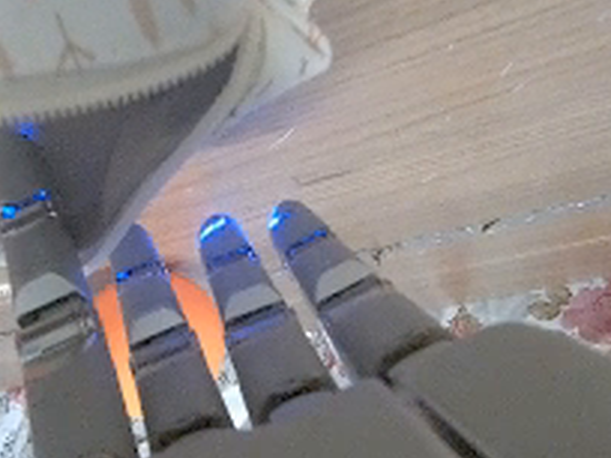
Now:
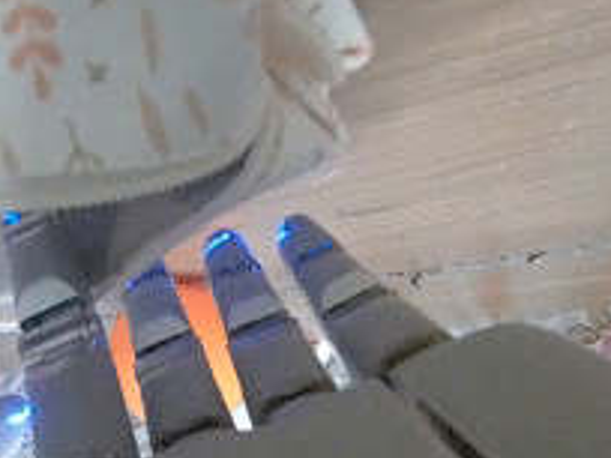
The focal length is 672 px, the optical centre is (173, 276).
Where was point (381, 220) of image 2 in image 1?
[339, 187]
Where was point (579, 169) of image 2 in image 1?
[520, 120]
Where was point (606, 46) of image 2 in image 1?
out of view
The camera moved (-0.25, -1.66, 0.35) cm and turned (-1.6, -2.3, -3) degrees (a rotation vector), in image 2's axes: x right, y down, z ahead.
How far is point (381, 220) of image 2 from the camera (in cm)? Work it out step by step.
Match in image 1: (339, 187)
Lens distortion: small, but non-square pixels can throw off triangulation
Estimated depth ~ 26.5 cm
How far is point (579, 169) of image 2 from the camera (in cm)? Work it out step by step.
Match in image 1: (520, 120)
Lens distortion: small, but non-square pixels can throw off triangulation
Estimated depth ~ 22.1 cm
